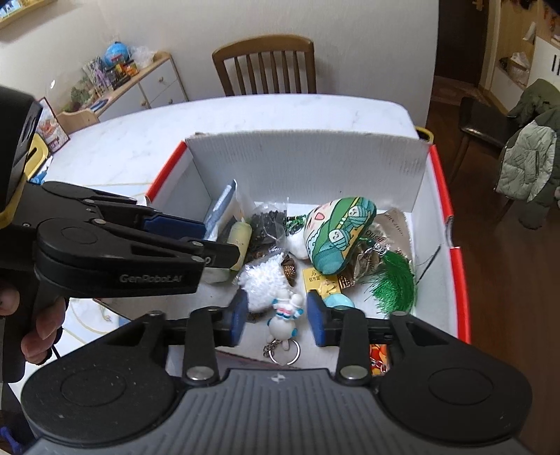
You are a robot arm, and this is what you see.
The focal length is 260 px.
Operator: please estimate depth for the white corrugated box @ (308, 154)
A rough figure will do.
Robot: 272 mm
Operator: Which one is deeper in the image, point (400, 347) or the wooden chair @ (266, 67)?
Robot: the wooden chair @ (266, 67)
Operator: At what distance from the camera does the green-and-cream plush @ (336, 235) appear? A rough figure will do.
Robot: 221 mm
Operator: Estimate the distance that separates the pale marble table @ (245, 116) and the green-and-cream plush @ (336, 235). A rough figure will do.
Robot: 389 mm
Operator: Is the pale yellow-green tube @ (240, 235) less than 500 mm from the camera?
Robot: yes
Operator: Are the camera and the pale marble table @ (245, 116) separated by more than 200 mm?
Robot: yes
